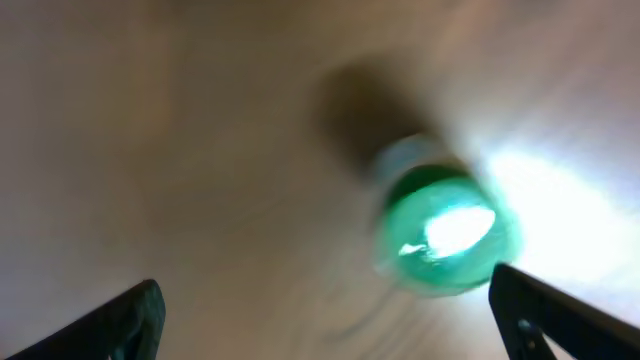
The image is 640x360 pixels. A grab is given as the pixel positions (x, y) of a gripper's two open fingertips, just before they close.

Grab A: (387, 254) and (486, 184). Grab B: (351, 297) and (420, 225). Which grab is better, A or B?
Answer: A

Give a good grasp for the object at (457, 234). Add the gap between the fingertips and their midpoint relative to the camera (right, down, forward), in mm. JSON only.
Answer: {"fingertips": [[394, 261], [481, 182]], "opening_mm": 90, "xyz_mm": [88, 34, 242]}

